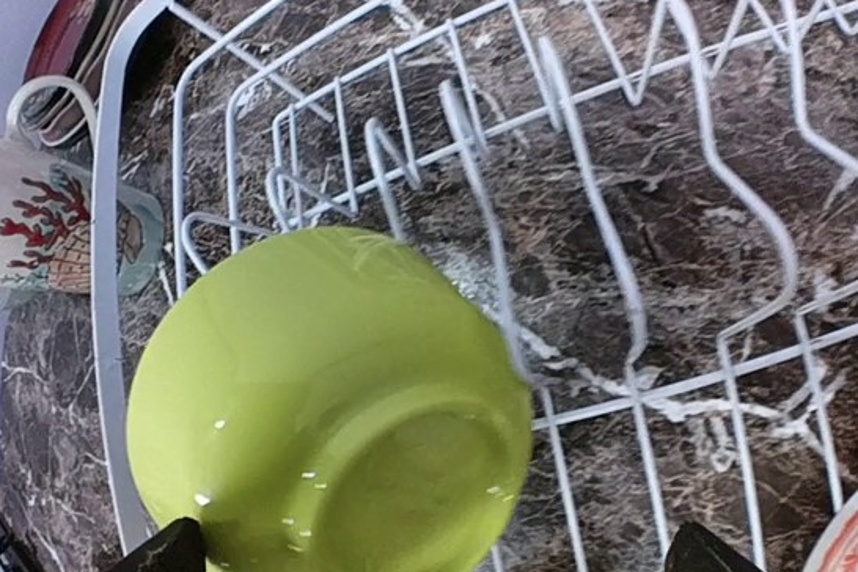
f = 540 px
How many centimetres is the cream mug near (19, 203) from the camera along each axis? The axes are x right, y down, z forward; give signed x, y, z.
[-22.8, -4.6, 23.2]

